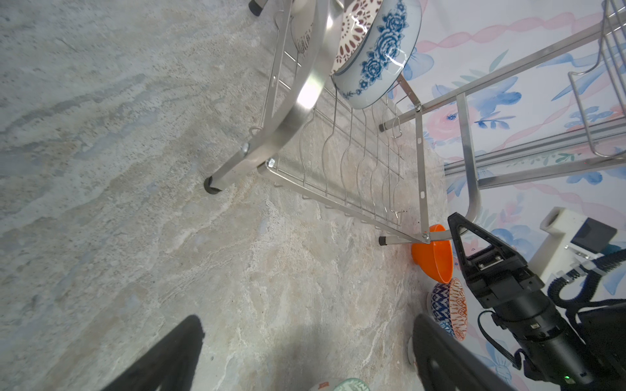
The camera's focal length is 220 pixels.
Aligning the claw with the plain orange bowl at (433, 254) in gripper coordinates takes 23.9cm to the right and 18.9cm down.
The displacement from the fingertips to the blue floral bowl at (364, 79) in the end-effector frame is 6.0cm to the right, 8.9cm up and 20.3cm forward.
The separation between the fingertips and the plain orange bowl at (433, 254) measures 40.5cm.
